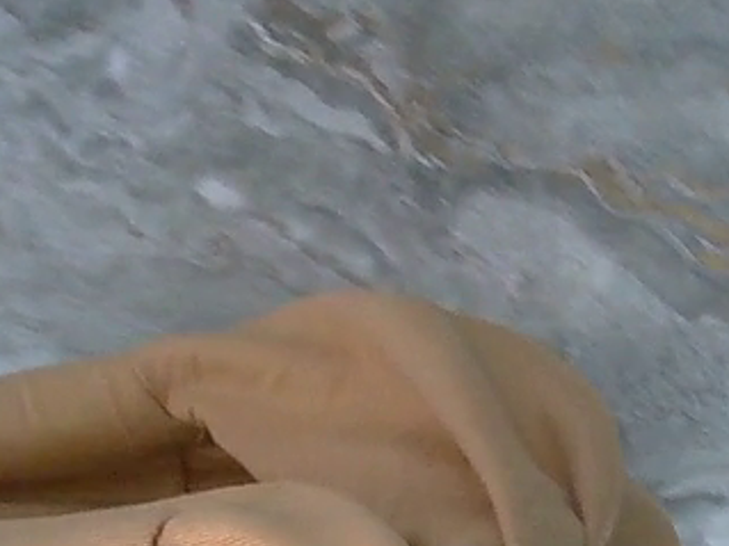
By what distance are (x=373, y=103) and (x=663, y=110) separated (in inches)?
4.92

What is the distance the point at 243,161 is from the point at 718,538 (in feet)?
0.858

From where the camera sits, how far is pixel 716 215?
267 millimetres

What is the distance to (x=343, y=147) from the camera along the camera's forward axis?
1.227ft

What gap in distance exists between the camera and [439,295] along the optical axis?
1.097 ft

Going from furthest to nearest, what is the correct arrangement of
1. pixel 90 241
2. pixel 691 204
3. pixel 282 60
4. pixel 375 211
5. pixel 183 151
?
pixel 90 241 → pixel 183 151 → pixel 282 60 → pixel 375 211 → pixel 691 204

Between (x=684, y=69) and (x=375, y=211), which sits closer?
(x=684, y=69)

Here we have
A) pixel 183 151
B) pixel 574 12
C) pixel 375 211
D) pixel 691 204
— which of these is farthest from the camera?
pixel 183 151

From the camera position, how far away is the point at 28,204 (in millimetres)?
536

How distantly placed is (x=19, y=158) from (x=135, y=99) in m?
0.111

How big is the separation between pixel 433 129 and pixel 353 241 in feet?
0.185

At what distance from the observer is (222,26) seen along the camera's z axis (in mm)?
433

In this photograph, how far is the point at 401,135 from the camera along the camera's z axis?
1.164 ft

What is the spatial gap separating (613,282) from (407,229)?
90 millimetres

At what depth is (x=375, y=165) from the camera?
362 millimetres

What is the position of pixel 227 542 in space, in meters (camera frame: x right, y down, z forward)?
(-0.015, 0.030, 0.100)

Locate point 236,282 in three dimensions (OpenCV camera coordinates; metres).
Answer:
(-0.056, 0.005, 0.411)

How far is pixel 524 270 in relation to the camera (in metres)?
0.311

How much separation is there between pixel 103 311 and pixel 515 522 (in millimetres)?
426

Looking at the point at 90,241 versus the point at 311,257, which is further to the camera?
the point at 90,241

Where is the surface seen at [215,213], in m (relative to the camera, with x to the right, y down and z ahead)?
(-0.067, -0.027, 0.425)

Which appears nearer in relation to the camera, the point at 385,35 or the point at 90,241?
the point at 385,35

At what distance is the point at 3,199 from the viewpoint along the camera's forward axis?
553 millimetres
